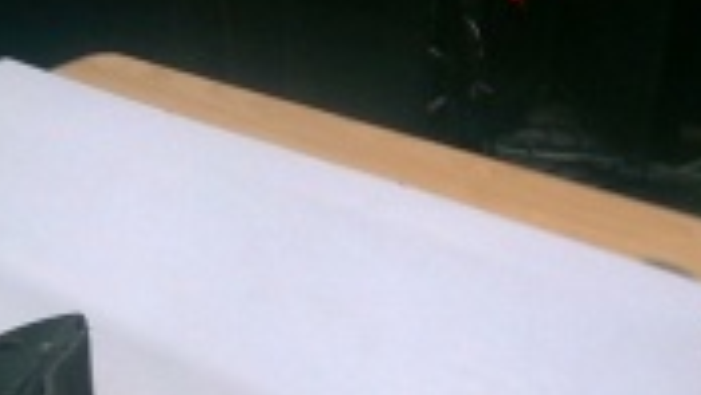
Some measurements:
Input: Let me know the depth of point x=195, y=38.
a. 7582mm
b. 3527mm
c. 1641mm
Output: c
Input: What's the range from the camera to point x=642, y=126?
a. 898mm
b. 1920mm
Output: b
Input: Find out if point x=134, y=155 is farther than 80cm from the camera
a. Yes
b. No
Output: b
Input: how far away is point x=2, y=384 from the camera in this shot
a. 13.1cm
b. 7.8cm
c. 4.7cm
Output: b
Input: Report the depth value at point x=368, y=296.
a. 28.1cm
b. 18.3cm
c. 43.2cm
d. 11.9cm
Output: c
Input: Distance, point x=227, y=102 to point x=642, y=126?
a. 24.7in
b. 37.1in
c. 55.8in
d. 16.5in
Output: c
